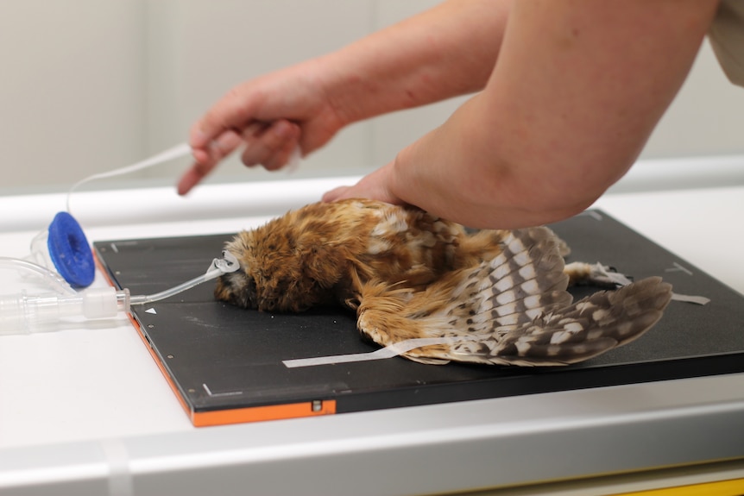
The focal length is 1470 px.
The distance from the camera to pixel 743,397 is 42 in.
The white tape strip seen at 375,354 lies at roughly 42 in from the camera.
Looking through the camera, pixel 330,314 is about 45 in away.
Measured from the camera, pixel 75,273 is 47 in away.
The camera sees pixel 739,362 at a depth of 43 in.
